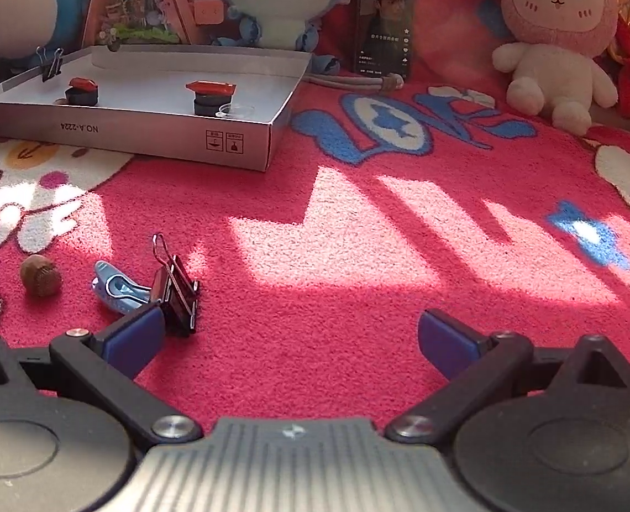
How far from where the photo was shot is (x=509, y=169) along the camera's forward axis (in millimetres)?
314

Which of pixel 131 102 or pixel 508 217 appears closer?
pixel 508 217

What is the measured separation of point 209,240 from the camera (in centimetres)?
21.7

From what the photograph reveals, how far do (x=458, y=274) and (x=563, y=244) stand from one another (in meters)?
0.10

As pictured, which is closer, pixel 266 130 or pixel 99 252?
pixel 99 252

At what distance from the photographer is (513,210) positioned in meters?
0.27

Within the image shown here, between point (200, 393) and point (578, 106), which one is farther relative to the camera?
point (578, 106)

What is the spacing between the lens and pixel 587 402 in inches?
2.31

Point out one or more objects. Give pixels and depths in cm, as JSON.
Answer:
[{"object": "black binder clip", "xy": [178, 293], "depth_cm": 16.1}]

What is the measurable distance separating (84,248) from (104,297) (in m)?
0.05

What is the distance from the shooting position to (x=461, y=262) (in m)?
0.22

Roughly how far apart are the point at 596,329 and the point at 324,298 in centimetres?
14.9

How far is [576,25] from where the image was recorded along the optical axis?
368mm

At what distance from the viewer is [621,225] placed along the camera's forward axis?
0.868ft

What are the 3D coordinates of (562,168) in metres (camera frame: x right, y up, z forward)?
(0.231, 0.075, 0.328)

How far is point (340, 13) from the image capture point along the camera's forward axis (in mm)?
477

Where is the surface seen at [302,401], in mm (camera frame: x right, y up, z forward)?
(-4, -55, 149)

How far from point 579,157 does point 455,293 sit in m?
0.28
